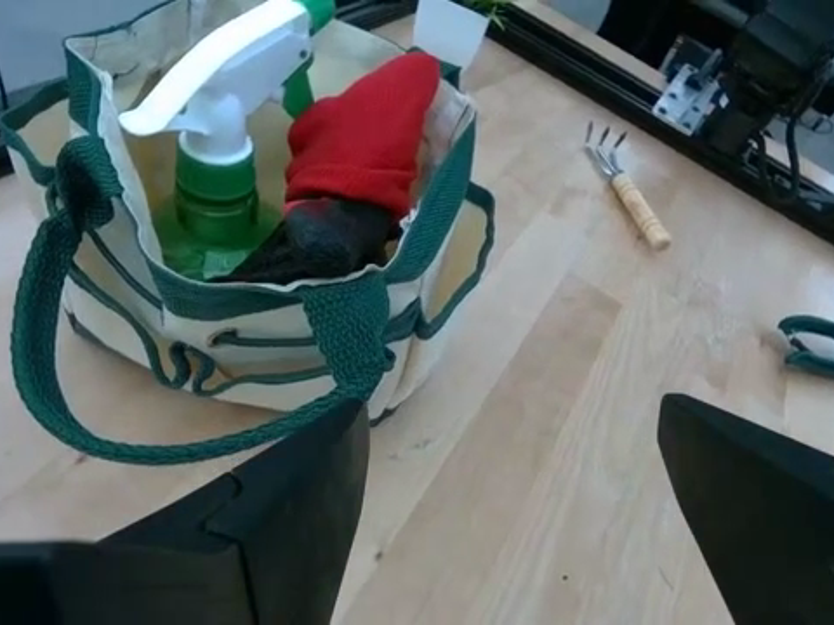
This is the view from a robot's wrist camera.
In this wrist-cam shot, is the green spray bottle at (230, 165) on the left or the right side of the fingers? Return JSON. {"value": "left"}
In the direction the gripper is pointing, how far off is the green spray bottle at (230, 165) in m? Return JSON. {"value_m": 0.126}
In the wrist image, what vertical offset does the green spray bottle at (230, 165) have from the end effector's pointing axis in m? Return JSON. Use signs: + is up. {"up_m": 0.037}
